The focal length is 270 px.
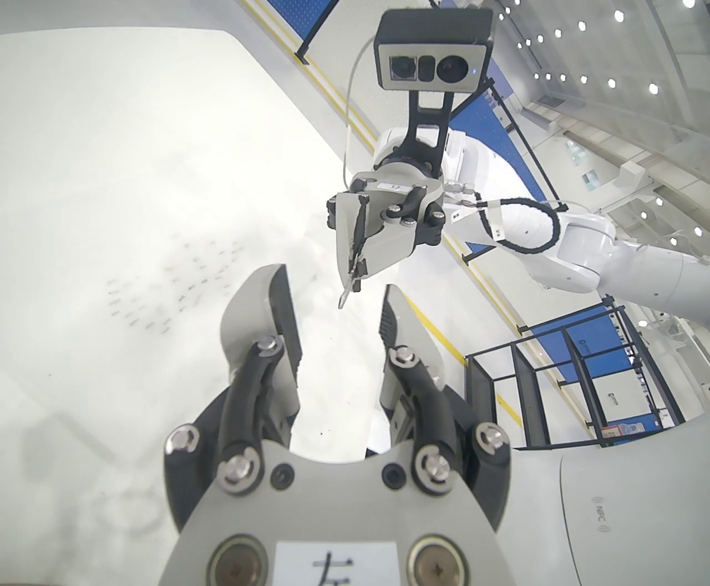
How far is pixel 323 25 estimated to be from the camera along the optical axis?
7.789ft

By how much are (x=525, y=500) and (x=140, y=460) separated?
452 millimetres

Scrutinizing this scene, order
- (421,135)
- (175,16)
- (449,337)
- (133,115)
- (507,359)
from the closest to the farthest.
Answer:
(421,135), (133,115), (175,16), (449,337), (507,359)

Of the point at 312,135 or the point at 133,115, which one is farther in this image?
the point at 312,135

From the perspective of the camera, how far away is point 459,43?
133 mm

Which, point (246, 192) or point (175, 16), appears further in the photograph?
point (175, 16)

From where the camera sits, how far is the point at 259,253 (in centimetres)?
33.2

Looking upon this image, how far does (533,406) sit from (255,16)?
13.501 feet

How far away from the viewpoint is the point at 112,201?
231 millimetres

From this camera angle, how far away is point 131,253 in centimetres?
22.6

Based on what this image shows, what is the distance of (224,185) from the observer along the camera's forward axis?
13.13 inches

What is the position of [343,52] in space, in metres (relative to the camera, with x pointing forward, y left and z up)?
(2.478, 0.023, 2.374)

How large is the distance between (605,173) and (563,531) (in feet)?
19.19

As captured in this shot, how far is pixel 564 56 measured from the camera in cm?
420.4

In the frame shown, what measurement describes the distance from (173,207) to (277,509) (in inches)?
12.04

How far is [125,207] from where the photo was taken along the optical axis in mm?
237

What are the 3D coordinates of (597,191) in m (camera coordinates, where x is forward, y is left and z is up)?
(4.004, -4.046, 1.670)
